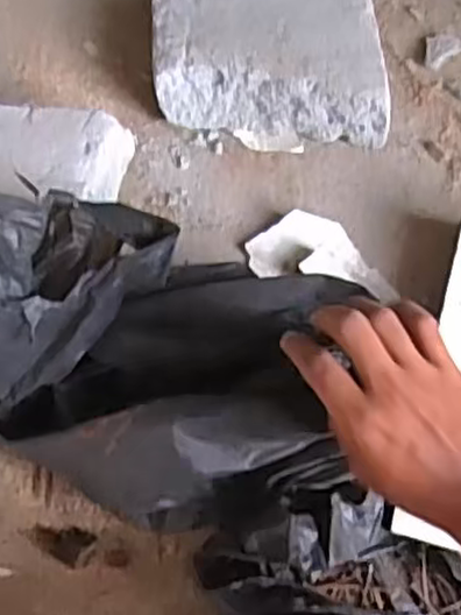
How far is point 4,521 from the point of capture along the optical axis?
609 mm

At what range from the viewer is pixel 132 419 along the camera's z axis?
53.9 centimetres

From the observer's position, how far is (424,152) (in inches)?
28.19

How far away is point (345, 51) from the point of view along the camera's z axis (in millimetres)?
689

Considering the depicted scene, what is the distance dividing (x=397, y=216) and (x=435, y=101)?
0.128 metres

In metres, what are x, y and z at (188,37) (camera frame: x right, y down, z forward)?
(-0.037, -0.235, 0.707)

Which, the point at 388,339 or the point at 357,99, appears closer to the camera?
the point at 388,339

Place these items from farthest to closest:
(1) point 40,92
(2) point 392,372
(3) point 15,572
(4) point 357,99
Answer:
(1) point 40,92 → (4) point 357,99 → (3) point 15,572 → (2) point 392,372

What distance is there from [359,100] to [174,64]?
0.163 meters

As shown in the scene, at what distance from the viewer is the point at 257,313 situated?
0.603 metres

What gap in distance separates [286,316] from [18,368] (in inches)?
7.76

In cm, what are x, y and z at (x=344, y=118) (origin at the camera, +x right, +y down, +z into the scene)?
(9.9, -16.4, 69.5)

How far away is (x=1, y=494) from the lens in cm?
61.7

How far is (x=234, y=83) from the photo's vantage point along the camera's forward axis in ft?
2.311

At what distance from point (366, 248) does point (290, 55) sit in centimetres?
17.7

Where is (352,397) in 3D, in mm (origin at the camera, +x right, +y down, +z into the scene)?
(65, 49, 426)

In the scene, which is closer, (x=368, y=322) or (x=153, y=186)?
(x=368, y=322)

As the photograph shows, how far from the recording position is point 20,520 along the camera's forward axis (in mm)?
609

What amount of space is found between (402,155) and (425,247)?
96mm

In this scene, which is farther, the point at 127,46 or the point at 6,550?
the point at 127,46

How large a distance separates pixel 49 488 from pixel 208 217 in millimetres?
263

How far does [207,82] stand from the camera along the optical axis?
2.327 ft

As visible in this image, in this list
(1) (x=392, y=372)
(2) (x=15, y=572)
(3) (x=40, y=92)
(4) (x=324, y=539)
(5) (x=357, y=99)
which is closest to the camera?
(1) (x=392, y=372)
